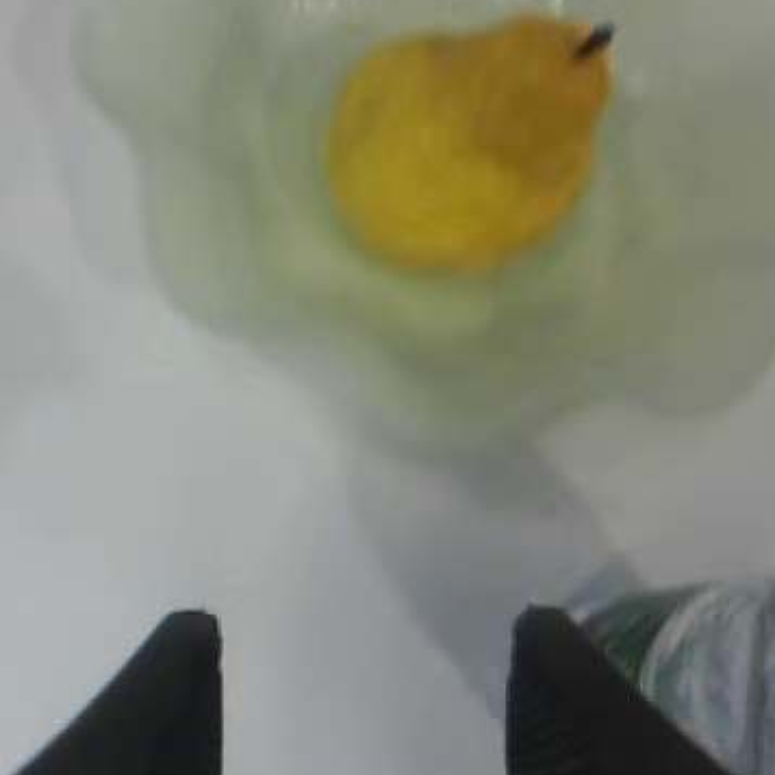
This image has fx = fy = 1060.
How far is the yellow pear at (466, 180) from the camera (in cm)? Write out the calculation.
Physical size: about 6.2 cm
Edge pixels: (466, 33), (466, 272)
Apparent size = 272 - 33 = 239 px
Depth = focal length * physical size / apparent size = 1060 * 6.2 / 239 = 27.5 cm
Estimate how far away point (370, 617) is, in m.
0.297
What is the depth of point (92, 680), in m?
0.283
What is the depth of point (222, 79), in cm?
33.6
